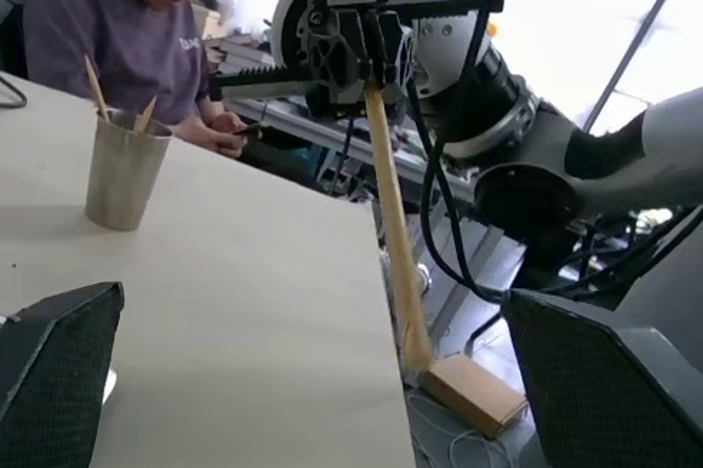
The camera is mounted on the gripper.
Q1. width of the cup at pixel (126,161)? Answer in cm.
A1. ~5.1cm.

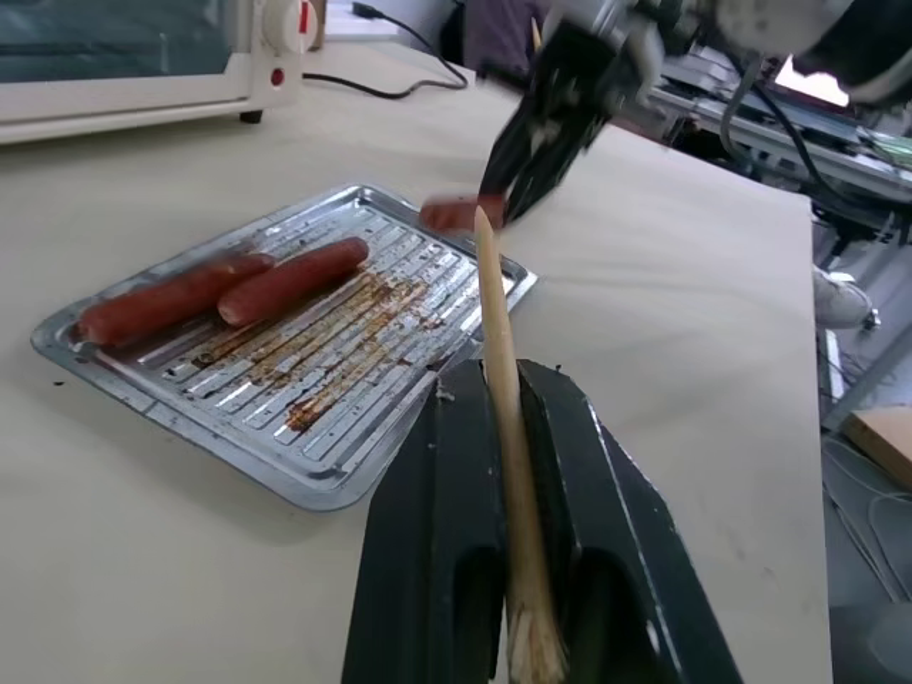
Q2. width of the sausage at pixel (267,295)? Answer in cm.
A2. ~1.7cm.

